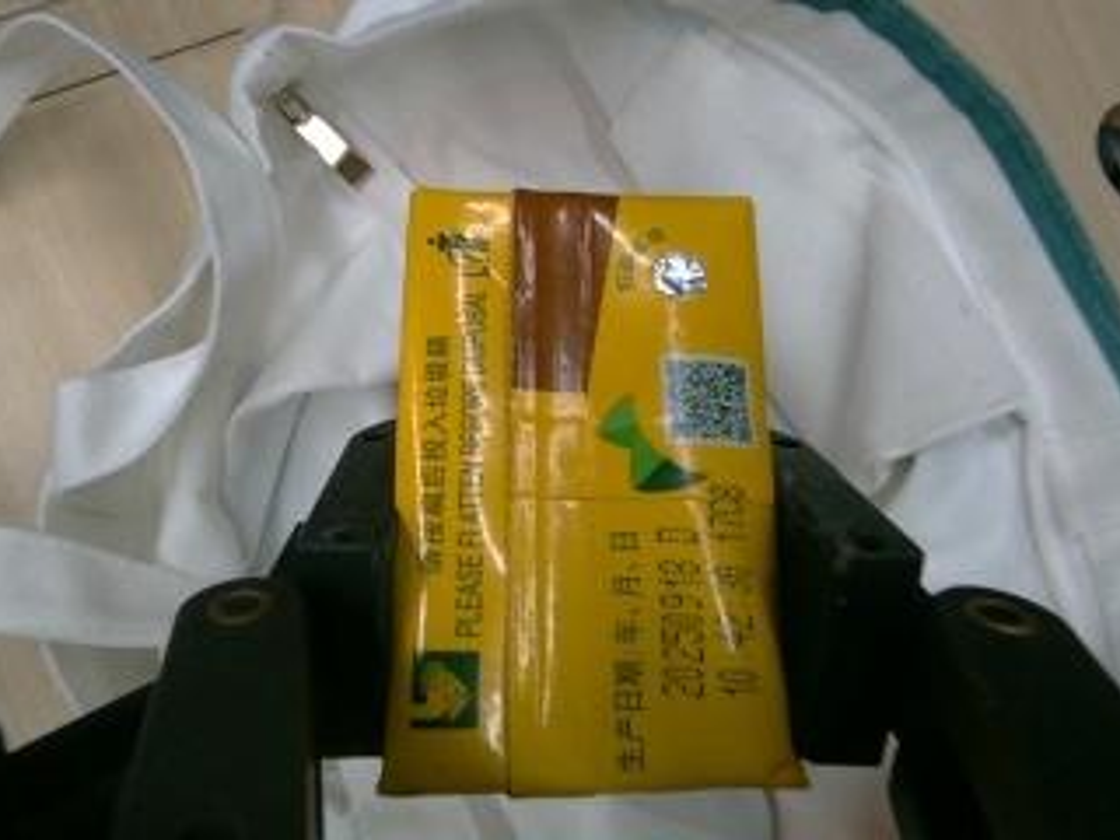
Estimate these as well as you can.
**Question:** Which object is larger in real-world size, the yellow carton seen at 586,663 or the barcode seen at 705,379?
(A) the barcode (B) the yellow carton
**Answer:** B

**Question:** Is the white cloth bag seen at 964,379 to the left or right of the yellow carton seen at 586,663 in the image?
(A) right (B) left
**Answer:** A

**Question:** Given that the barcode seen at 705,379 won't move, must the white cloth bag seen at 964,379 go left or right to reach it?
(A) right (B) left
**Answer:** B

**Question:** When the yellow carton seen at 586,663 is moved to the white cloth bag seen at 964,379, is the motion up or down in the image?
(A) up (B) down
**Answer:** A

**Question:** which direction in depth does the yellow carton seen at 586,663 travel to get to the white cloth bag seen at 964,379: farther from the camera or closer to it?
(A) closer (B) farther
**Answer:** B

